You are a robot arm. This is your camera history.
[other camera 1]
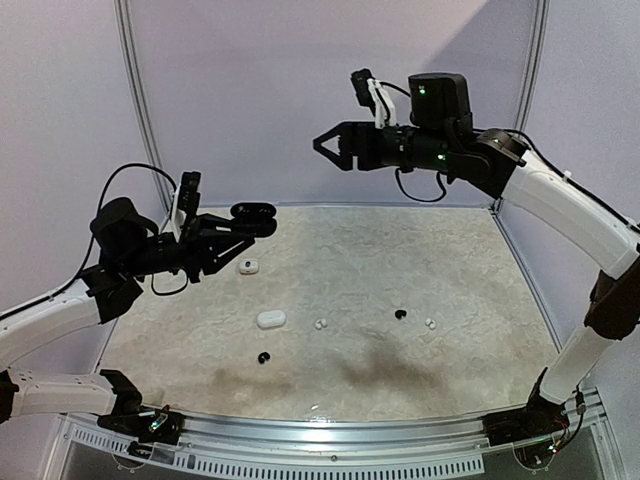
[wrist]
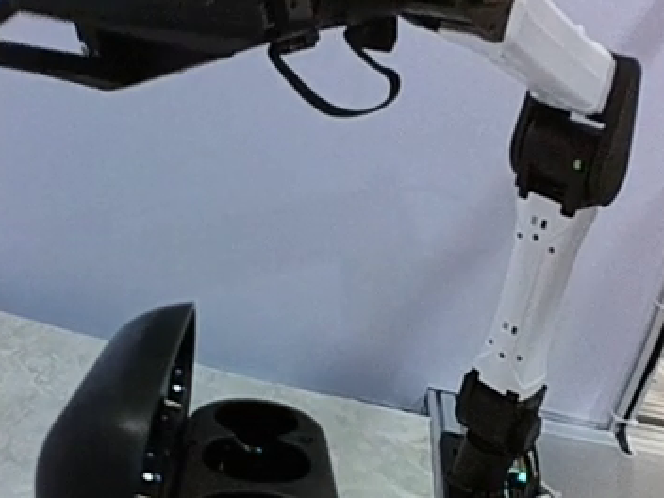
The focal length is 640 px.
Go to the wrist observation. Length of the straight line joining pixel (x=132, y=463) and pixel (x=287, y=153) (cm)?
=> 75.4 cm
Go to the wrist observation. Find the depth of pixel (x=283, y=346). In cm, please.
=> 88.0 cm
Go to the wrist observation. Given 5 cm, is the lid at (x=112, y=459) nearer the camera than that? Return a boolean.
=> false
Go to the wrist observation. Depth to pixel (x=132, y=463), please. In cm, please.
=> 6.7 cm
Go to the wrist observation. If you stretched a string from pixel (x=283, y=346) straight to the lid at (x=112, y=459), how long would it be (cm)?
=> 82.2 cm
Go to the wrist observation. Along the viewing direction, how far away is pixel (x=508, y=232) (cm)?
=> 81.3 cm
